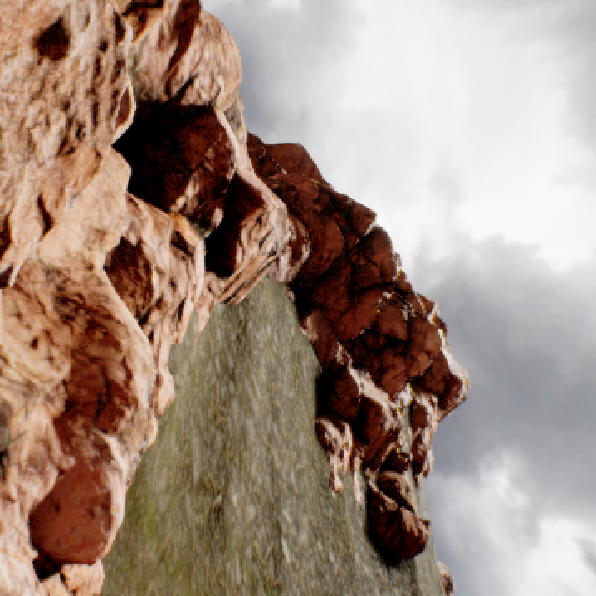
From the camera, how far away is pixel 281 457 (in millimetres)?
35333

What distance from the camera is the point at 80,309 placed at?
13643 mm

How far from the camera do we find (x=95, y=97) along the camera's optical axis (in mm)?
8997

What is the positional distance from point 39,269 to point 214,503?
16.4 m

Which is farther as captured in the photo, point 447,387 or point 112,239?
point 447,387

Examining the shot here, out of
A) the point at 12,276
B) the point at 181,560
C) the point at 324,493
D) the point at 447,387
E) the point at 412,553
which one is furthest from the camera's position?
the point at 447,387

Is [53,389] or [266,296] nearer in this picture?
[53,389]

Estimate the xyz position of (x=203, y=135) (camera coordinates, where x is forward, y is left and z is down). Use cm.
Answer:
(2289, 424, -723)

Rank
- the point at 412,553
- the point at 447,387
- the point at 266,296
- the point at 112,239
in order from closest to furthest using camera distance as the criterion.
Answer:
the point at 112,239 < the point at 266,296 < the point at 412,553 < the point at 447,387

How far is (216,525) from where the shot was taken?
25309 mm

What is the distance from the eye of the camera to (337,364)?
169 ft

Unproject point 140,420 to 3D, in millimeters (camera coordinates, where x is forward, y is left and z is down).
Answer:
(13905, 4223, 3237)

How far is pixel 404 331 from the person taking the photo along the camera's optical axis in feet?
206

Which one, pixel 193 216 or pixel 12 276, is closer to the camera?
pixel 12 276

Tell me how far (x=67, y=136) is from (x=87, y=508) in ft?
27.4

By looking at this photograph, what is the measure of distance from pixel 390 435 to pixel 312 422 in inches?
470

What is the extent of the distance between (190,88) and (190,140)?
237cm

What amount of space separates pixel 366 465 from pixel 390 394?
1252 cm

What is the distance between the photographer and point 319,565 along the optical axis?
37405mm

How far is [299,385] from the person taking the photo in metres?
43.5

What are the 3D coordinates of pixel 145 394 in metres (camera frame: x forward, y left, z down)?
(14.22, 4.19, 2.59)

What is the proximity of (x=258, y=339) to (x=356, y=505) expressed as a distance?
2142cm

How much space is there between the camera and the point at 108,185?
17.1m
